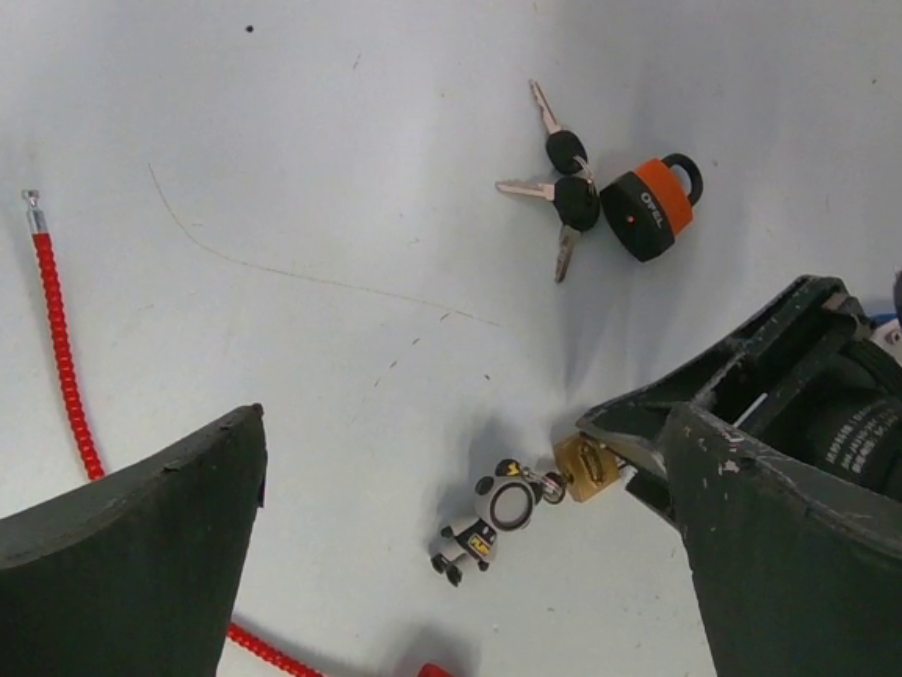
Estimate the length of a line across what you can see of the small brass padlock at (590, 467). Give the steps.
Real size ≈ 2.9 cm
Opposite edges: (574, 434), (601, 489)
Apparent size = √((601 − 574)² + (489 − 434)²) = 61 px
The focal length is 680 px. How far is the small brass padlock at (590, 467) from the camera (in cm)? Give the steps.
Depth = focal length × real size ÷ apparent size = 680 × 2.9 ÷ 61 = 32.3 cm
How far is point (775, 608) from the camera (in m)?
0.095
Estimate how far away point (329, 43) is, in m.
0.313
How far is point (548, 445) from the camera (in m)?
0.333
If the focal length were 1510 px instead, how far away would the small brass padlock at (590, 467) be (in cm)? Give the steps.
Depth = focal length × real size ÷ apparent size = 1510 × 2.9 ÷ 61 = 71.8 cm
